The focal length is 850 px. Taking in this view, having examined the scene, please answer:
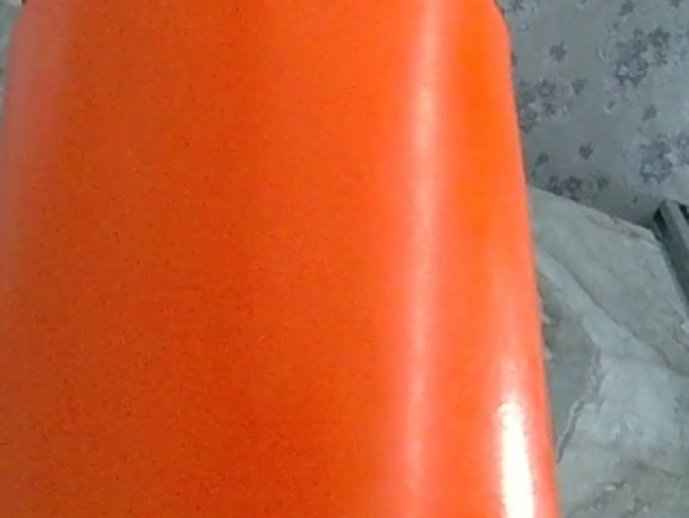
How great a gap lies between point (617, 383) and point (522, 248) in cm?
42.3

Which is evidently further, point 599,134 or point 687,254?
point 599,134

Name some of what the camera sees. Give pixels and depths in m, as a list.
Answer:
- bottle (247, 310): 0.058 m

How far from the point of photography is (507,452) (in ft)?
0.21

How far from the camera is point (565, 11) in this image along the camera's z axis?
2.120 feet

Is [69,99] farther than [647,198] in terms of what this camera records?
No

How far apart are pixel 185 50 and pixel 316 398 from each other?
0.03 meters

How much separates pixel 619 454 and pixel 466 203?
388 mm

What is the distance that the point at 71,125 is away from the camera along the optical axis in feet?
0.21

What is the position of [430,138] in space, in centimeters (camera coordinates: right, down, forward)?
(0.7, -0.9, 6.8)

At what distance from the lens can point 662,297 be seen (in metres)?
0.58

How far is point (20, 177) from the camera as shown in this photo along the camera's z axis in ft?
0.22

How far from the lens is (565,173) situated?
2.346 feet

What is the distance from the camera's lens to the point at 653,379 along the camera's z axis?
0.49 m

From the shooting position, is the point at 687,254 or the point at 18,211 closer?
the point at 18,211

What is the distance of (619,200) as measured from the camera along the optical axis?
0.72 meters

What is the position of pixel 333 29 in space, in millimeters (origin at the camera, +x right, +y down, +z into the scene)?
(-1, -18, 66)
